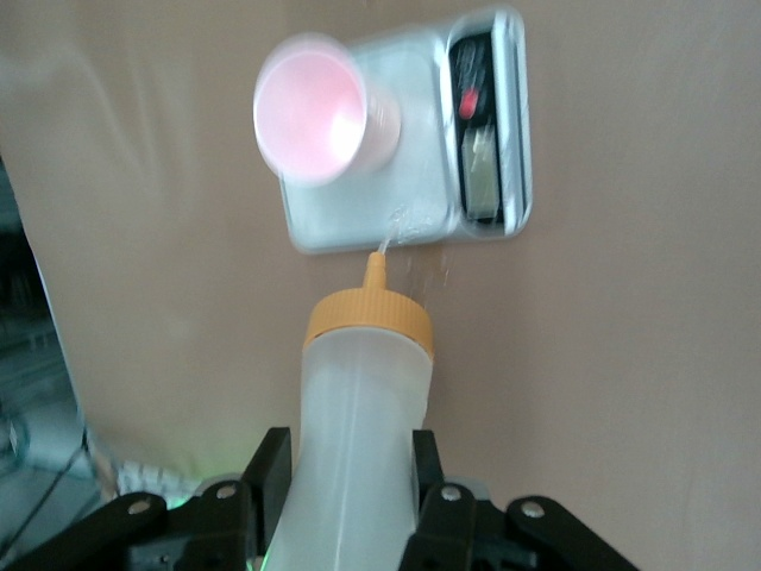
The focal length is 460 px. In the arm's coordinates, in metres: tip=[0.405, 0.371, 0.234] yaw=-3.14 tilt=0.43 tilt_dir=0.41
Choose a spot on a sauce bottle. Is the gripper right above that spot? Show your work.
Sauce bottle: at (363, 406)
Where the gripper would land: (353, 454)
Gap right in the image ≈ 0.002 m
Gap up in the image ≈ 0.018 m
Image right, in the arm's axes = (cos(yaw), sin(yaw)) = (cos(-3.14), sin(-3.14)) = (-1.000, -0.002)
Image up, in the arm's axes = (-sin(yaw), cos(yaw)) = (0.002, -1.000)
Move = gap right × image right + gap up × image up = 0.002 × (-1.000, -0.002) + 0.018 × (0.002, -1.000) = (-0.002, -0.018) m
New position = tip + move = (0.405, 0.371) + (-0.002, -0.018) = (0.403, 0.353) m
Length of the move = √((-0.002)² + (-0.018)²) = 0.018 m
Lined up (within 0.02 m)? 0.018 < 0.02, so yes
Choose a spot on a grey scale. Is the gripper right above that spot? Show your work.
Grey scale: at (476, 142)
Where the gripper would land: (353, 454)
Gap right in the image ≈ -0.007 m, after correcting for the viewing angle (in raw pixels, the point is right of the landing spot)
Gap up in the image ≈ 0.110 m
Image right, in the arm's axes = (cos(yaw), sin(yaw)) = (cos(-3.14), sin(-3.14)) = (-1.000, -0.002)
Image up, in the arm's axes = (-sin(yaw), cos(yaw)) = (0.002, -1.000)
Move = gap right × image right + gap up × image up = -0.007 × (-1.000, -0.002) + 0.110 × (0.002, -1.000) = (0.007, -0.110) m
New position = tip + move = (0.405, 0.371) + (0.007, -0.110) = (0.412, 0.261) m
Length of the move = √(0.007² + (-0.110)²) = 0.110 m
Lined up (within 0.02 m)? 0.110 ≥ 0.02, so no
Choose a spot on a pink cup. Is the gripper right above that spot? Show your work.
Pink cup: at (312, 106)
Where the gripper would land: (353, 454)
Gap right in the image ≈ -0.095 m
Gap up in the image ≈ 0.132 m
Image right, in the arm's axes = (cos(yaw), sin(yaw)) = (cos(-3.14), sin(-3.14)) = (-1.000, -0.002)
Image up, in the arm's axes = (-sin(yaw), cos(yaw)) = (0.002, -1.000)
Move = gap right × image right + gap up × image up = -0.095 × (-1.000, -0.002) + 0.132 × (0.002, -1.000) = (0.095, -0.132) m
New position = tip + move = (0.405, 0.371) + (0.095, -0.132) = (0.500, 0.239) m
Length of the move = √(0.095² + (-0.132)²) = 0.163 m
Lined up (within 0.02 m)? 0.163 ≥ 0.02, so no
